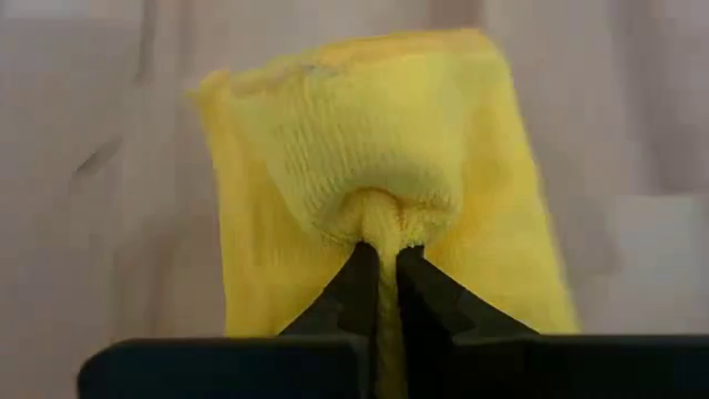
depth reading for the cloth at (377, 166) = 4 inches
camera proximity the spot at pixel (389, 58) vs the spot at pixel (135, 96) = The spot at pixel (389, 58)
farther from lens, the spot at pixel (296, 104) or the spot at pixel (657, 202) = The spot at pixel (657, 202)
the spot at pixel (614, 79) vs the spot at pixel (219, 182) nearer camera = The spot at pixel (219, 182)
the spot at pixel (49, 288) camera distance = 4 inches
